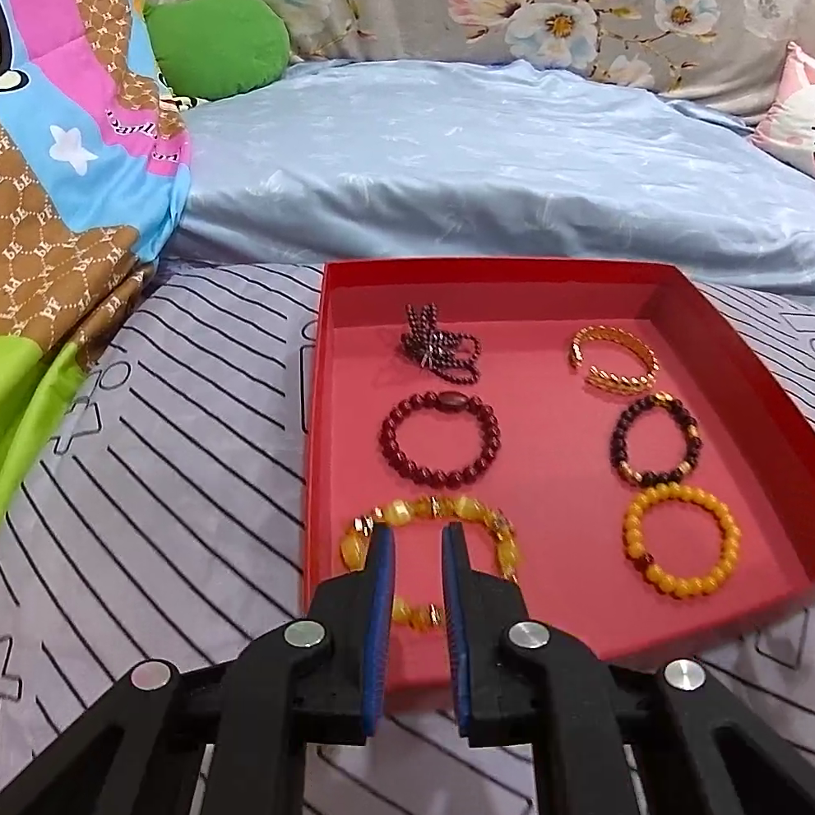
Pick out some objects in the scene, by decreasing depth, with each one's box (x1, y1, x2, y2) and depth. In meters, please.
1. dark bead string: [401, 304, 481, 386]; 0.298 m
2. gold bracelet: [569, 326, 660, 395]; 0.286 m
3. dark red bead bracelet: [379, 391, 501, 489]; 0.270 m
4. dark bead string: [610, 392, 702, 488]; 0.266 m
5. gold bracelet: [623, 484, 741, 599]; 0.208 m
6. gold bracelet: [340, 495, 519, 632]; 0.204 m

